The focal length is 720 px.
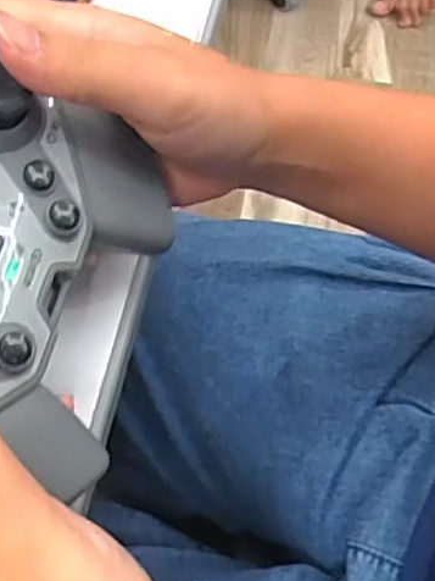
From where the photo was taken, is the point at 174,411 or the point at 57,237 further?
the point at 174,411

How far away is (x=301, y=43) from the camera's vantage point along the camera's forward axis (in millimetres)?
1131

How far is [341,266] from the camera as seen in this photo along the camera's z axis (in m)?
0.463

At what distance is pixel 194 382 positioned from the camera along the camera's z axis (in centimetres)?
46.6

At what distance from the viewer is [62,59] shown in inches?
7.82

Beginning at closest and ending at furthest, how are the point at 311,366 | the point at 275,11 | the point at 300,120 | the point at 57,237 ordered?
the point at 57,237
the point at 300,120
the point at 311,366
the point at 275,11

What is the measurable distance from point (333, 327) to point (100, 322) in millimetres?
212

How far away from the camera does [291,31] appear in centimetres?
114.1

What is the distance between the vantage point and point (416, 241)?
33.7cm

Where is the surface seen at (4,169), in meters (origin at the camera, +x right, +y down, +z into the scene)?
(-0.063, -0.036, 0.207)

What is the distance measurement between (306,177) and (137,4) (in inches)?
8.20

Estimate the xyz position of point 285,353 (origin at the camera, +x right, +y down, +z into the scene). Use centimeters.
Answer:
(4.0, 3.8, 44.5)

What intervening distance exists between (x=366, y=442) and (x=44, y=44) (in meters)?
0.302

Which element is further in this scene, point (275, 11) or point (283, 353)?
point (275, 11)

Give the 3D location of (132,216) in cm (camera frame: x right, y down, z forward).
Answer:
(-2.9, -2.5, 23.7)

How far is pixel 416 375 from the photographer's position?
43.0cm

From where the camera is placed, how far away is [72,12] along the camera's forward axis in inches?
8.94

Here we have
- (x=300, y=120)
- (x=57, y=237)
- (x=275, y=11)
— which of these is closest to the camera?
(x=57, y=237)

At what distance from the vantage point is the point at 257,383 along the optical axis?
44.9 cm

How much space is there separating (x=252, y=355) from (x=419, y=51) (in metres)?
0.830

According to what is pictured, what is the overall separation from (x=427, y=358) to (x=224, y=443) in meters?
0.130

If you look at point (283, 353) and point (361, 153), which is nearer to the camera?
point (361, 153)

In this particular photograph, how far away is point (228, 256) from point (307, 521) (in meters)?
0.170
